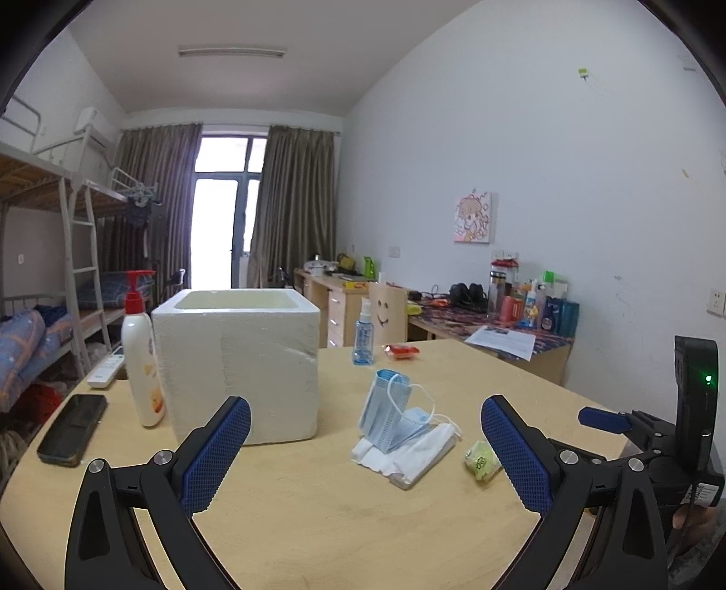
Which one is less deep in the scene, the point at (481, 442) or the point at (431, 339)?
the point at (481, 442)
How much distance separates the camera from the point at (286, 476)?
roughly 24.9 cm
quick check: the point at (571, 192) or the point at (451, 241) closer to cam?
the point at (571, 192)
